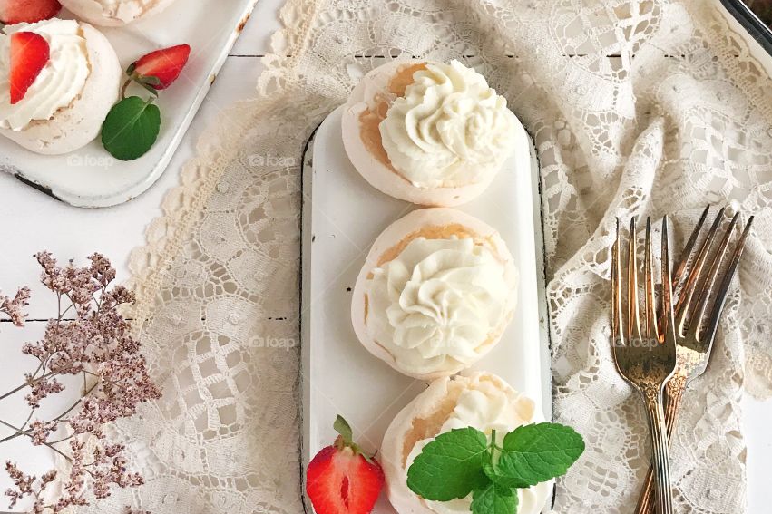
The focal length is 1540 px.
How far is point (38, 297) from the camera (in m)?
0.595
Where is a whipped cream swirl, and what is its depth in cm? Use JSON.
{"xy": [485, 419], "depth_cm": 52.4}
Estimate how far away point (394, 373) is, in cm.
55.5
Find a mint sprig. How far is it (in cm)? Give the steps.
Pixel: (493, 469)
Endpoints: (409, 487), (583, 447)
Size in pixels = sqrt((583 - 409)**2 + (487 - 447)**2) = 179 px
Physical size ~ 5.9 cm
Depth = focal length * physical size / size in pixels = 1540 * 5.9 / 179 = 50.8 cm
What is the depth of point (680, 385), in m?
0.572
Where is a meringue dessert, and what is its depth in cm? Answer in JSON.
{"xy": [442, 418], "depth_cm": 53.2}
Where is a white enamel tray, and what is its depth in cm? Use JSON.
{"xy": [366, 373], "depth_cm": 55.4}
